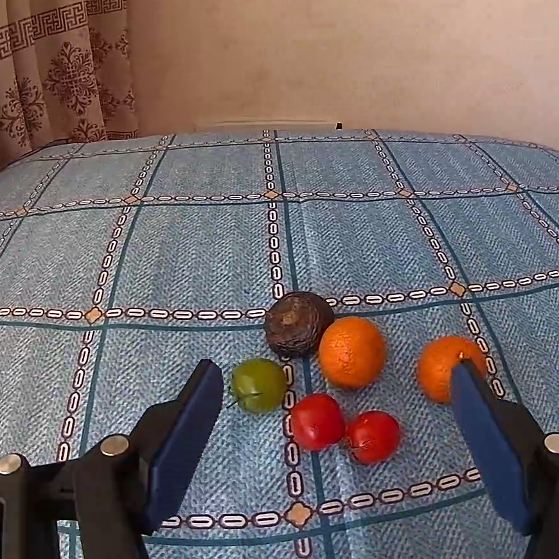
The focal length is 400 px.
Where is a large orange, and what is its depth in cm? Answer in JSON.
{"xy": [353, 353], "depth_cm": 19.9}
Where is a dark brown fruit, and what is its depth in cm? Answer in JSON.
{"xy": [299, 318], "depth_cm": 22.3}
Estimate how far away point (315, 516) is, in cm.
16.2
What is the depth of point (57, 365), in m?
0.197
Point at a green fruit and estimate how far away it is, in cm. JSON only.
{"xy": [257, 381], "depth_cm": 19.0}
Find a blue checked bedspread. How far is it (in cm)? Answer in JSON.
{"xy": [64, 306], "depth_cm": 22.8}
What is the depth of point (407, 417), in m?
0.206
